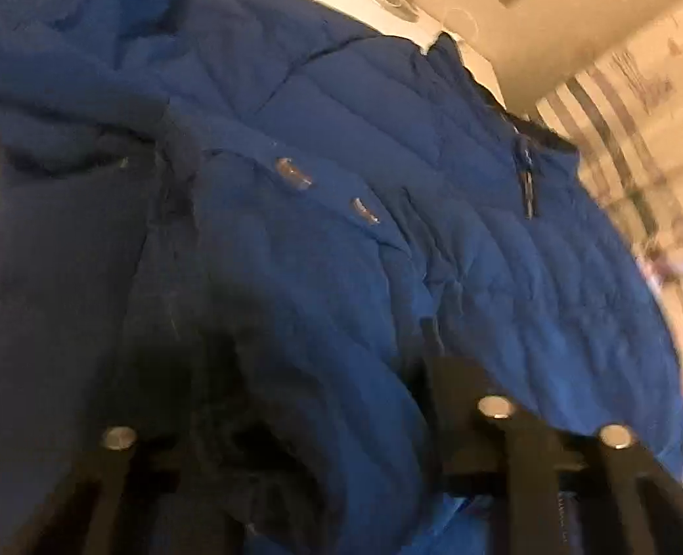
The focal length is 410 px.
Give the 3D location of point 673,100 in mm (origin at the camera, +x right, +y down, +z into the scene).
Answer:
(714, -359, 592)

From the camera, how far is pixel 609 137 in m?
0.718

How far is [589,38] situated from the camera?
32.15 inches

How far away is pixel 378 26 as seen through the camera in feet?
2.336

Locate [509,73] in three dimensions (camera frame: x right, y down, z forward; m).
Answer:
(0.477, -0.572, 0.977)

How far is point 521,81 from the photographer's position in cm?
99.0

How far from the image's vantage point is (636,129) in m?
0.675

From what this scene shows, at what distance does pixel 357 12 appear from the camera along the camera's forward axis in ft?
2.286

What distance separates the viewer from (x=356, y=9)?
698 mm

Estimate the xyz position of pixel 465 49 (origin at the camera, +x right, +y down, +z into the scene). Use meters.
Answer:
(0.328, -0.599, 0.920)

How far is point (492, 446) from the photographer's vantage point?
0.069 m

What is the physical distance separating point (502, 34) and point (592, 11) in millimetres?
274

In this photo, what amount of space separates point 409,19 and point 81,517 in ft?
3.329

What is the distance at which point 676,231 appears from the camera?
472mm
